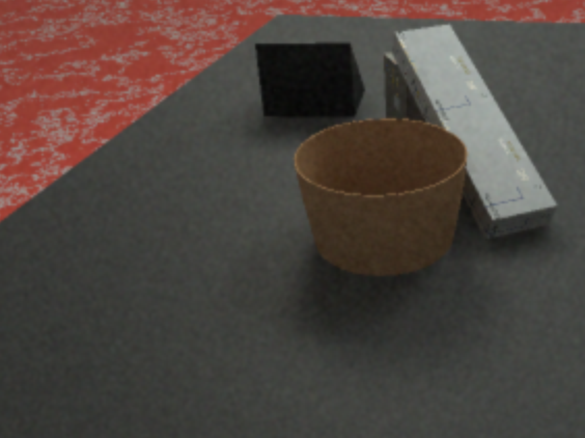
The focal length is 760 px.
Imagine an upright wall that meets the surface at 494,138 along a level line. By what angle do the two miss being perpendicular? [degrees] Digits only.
25
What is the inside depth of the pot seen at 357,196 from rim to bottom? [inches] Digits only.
3.1
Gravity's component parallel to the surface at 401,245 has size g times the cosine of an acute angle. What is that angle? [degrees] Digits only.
9
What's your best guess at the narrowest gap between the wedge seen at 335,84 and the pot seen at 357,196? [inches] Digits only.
7.9
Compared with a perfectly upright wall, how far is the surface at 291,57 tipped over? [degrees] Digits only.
0
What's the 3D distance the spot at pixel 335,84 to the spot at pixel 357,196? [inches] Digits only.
13.8
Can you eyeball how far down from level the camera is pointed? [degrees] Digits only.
31
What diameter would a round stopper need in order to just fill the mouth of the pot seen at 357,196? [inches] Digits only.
5.7
